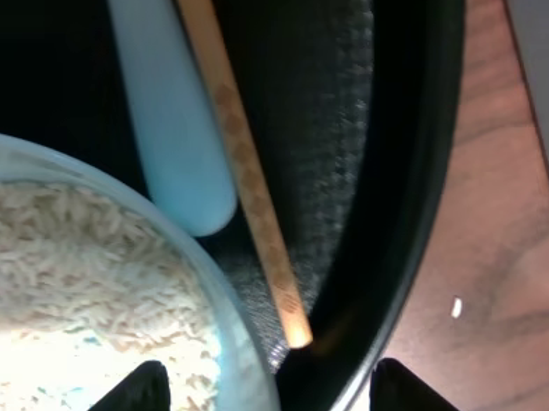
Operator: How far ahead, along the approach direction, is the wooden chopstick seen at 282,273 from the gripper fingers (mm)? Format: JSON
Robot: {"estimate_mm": 36}
